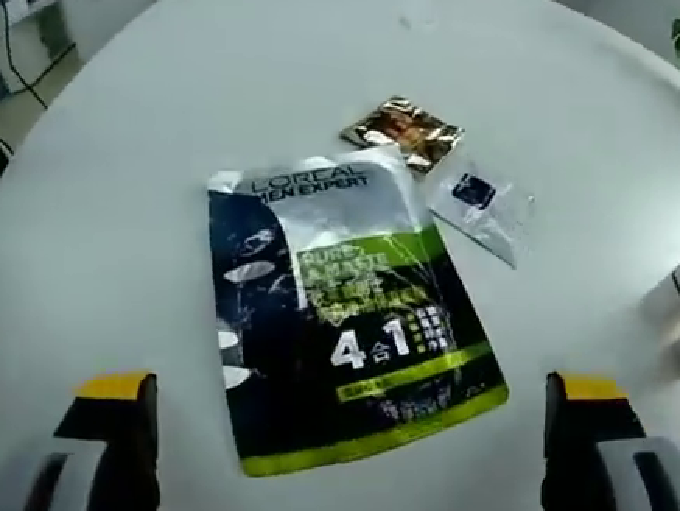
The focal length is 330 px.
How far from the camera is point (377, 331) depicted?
142mm

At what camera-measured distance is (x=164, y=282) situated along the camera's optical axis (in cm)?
15.2

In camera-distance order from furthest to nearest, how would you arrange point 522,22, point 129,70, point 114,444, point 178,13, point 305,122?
point 522,22 > point 178,13 > point 129,70 > point 305,122 > point 114,444

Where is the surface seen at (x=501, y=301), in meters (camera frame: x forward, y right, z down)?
(0.153, 0.082, 0.025)

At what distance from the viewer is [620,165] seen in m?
0.218

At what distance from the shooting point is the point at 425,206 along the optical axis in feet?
0.585

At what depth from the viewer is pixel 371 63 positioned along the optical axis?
26.8cm

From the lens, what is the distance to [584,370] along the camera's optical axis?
131 millimetres

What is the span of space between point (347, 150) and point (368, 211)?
0.174 ft

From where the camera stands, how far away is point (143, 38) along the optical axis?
0.327 metres

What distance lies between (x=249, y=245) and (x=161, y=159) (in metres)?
0.106

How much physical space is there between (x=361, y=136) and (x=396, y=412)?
168 mm

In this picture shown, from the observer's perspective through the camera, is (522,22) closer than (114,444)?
No

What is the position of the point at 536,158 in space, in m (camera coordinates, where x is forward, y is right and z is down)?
(0.210, 0.150, -0.072)

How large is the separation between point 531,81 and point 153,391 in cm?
40.7

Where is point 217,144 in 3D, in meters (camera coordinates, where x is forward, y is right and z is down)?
(0.205, -0.085, -0.075)

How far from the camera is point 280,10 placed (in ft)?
1.161

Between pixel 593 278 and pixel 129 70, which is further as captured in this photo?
pixel 129 70

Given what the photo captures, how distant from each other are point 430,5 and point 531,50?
18.0cm

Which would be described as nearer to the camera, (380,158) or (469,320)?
(469,320)

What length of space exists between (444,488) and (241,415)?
91 mm

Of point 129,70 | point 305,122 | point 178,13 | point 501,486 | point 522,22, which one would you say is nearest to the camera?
point 501,486

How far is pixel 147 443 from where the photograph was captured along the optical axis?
0.072 metres
